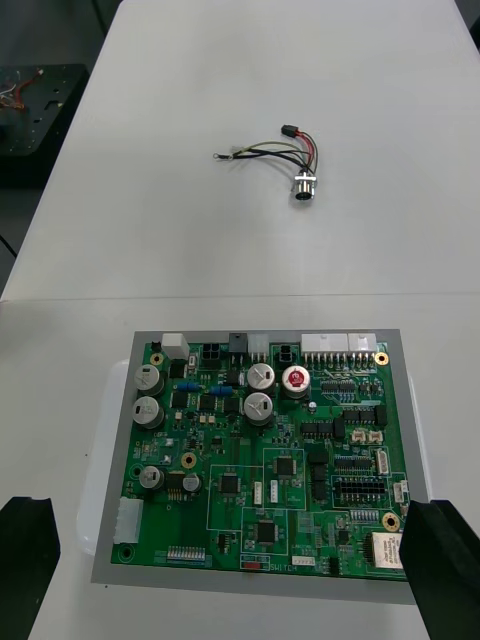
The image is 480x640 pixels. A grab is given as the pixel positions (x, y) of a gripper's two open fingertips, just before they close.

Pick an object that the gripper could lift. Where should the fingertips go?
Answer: [[288, 181], [322, 183]]

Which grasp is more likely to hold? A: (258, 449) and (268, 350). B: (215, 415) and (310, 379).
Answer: A

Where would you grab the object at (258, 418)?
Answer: [[252, 358], [270, 437]]

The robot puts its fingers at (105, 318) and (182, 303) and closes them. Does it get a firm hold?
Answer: No

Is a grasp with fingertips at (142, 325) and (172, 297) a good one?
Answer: No

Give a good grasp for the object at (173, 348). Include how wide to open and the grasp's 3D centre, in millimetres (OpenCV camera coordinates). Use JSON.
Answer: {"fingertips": [[175, 371], [179, 327]], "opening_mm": 34, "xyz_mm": [-41, 20, 286]}

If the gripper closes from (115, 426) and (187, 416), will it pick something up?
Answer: Yes

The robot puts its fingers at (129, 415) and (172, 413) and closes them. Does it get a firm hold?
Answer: Yes

